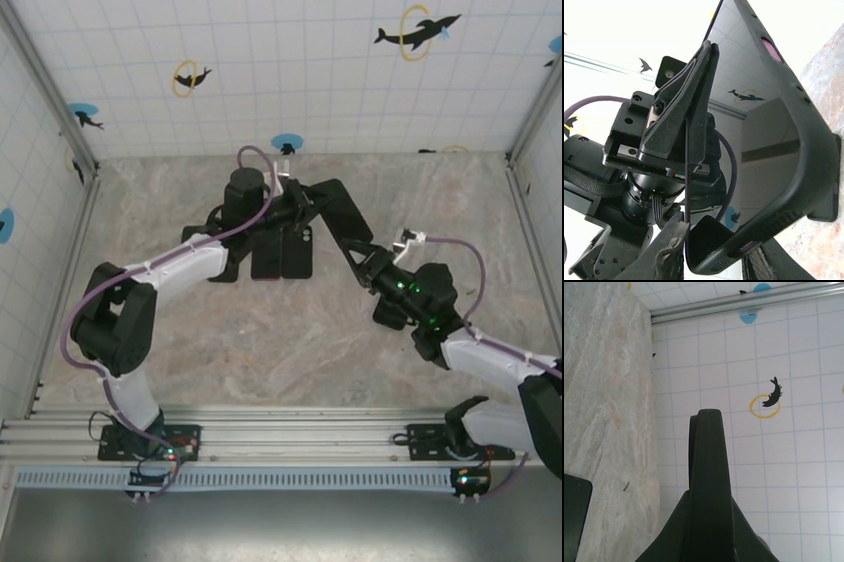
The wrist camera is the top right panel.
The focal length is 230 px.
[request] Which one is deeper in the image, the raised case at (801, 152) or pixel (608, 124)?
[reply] pixel (608, 124)
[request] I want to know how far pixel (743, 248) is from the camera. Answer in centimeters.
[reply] ~6.5 cm
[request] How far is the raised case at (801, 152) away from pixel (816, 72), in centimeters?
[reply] ~57.1 cm
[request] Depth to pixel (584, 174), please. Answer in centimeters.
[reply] ~22.4 cm
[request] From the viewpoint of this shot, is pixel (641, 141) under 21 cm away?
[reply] yes
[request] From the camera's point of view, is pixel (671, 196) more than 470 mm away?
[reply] no
